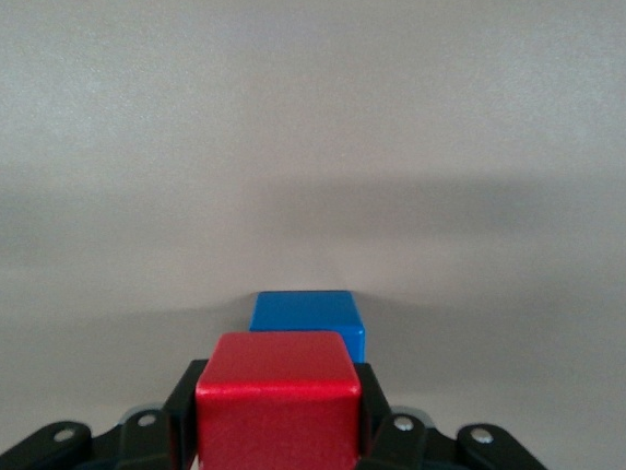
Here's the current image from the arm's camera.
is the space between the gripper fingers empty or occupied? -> It's occupied by a red block.
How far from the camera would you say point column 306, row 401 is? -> Its depth is about 0.133 metres.
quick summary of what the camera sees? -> A red block sits between black gripper fingers, with a blue block just beyond it on a plain grey surface.
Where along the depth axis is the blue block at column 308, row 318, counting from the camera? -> I'd say 0.193 metres.
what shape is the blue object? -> It's boxy with slightly rounded edges.
